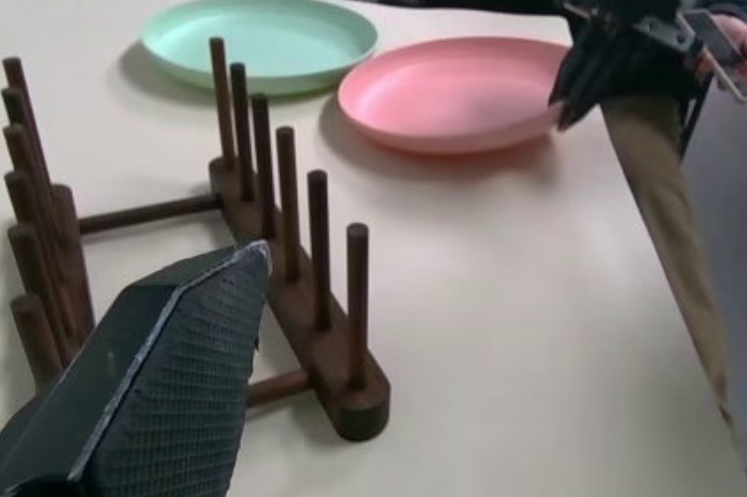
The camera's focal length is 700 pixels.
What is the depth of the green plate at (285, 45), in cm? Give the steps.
Real size ≈ 19.1 cm
Endpoints: (144, 45), (376, 45)
Size in pixels = 376 - 144 = 232 px
Distance = focal length · real size / size in pixels = 700 · 19.1 / 232 = 57.6 cm
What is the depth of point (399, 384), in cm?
29.9
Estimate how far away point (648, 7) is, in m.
0.417
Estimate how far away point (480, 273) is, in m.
0.374
